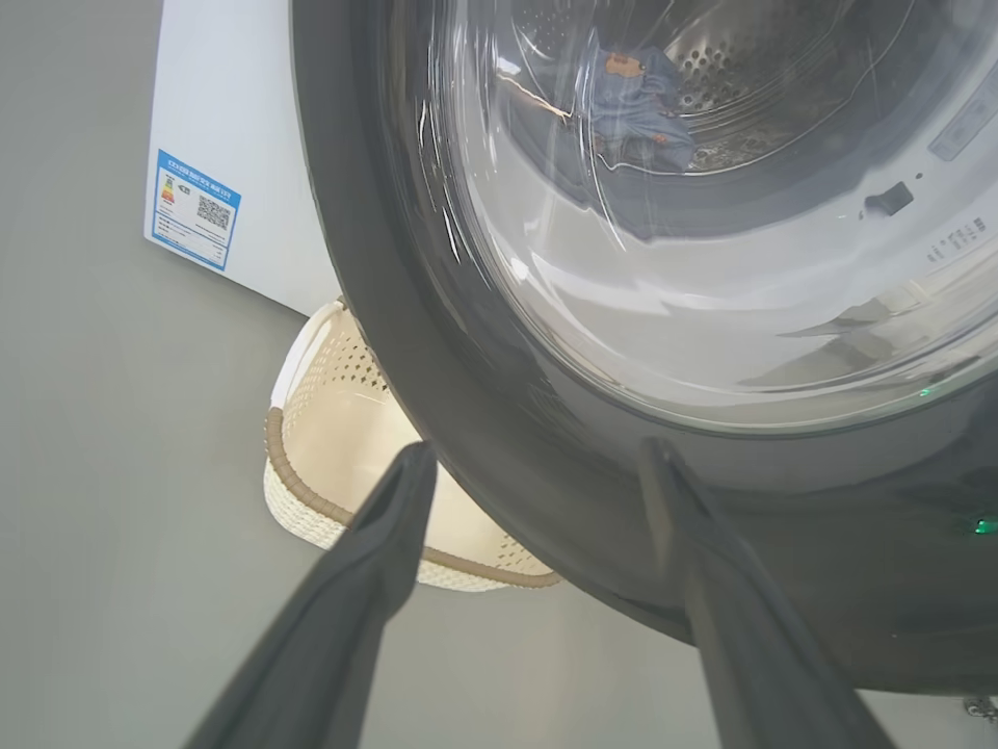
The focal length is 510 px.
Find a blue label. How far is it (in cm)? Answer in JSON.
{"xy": [193, 209], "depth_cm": 43.3}
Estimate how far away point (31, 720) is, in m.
0.286
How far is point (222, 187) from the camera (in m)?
0.413
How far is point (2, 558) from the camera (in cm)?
31.6
